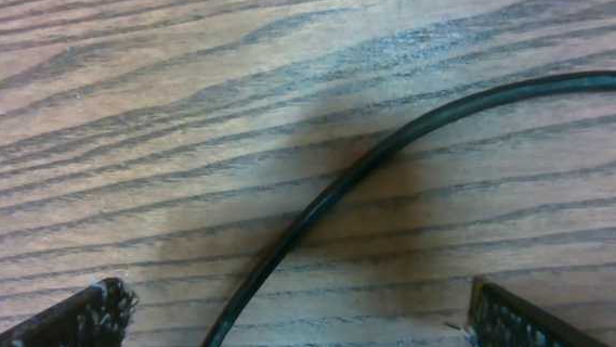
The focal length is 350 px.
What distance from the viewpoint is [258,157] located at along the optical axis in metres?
0.109

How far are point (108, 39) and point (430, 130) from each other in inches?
4.20

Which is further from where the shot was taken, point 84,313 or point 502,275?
point 502,275

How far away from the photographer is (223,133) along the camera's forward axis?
11.0 cm

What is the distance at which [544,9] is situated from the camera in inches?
3.68

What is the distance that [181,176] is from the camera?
0.371 ft

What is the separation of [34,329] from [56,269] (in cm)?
7.1

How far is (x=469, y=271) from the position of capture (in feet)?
0.330

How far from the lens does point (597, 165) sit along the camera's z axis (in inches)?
3.69

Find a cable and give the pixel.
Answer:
(396, 138)

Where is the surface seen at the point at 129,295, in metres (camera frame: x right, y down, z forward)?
(-0.061, 0.041, 0.119)

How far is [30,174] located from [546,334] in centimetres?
15.8

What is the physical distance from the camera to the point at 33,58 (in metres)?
0.119

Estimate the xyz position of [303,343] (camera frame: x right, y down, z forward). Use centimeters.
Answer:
(-0.1, 5.3, 11.0)

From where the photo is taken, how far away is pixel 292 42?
4.13 inches

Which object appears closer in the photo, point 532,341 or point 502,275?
point 532,341

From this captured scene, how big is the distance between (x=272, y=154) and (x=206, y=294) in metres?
0.051

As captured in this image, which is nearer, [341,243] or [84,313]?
[84,313]
